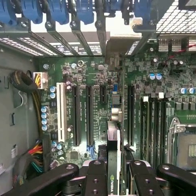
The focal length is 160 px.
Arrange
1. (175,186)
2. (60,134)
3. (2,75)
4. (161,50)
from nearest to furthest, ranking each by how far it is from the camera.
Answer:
(175,186) < (2,75) < (161,50) < (60,134)

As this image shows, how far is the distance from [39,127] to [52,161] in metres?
0.055

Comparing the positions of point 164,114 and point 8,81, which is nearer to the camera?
point 8,81

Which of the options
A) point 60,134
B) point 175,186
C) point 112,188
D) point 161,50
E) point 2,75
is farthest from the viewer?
point 60,134

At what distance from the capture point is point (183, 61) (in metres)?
0.229

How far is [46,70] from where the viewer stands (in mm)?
246

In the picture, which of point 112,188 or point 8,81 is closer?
point 112,188

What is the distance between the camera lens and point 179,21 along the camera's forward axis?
6.16 inches

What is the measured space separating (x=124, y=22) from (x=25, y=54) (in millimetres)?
145

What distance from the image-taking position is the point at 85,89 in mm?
243

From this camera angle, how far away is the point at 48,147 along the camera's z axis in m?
0.242

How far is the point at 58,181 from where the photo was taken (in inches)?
3.43

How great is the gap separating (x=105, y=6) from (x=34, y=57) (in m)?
0.151

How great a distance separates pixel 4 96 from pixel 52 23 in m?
0.100

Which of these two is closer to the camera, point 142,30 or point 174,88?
point 142,30

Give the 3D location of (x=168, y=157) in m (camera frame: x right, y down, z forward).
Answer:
(0.109, 0.092, 0.239)

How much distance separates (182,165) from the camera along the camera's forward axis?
0.777ft

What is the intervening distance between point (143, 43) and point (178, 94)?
111mm

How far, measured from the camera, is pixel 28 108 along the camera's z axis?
22.8cm

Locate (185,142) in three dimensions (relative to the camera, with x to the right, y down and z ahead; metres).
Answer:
(0.133, 0.067, 0.235)

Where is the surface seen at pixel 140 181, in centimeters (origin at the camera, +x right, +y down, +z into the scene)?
(2.2, 4.3, 8.1)

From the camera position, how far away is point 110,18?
128 millimetres

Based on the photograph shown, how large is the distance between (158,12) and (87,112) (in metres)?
0.160
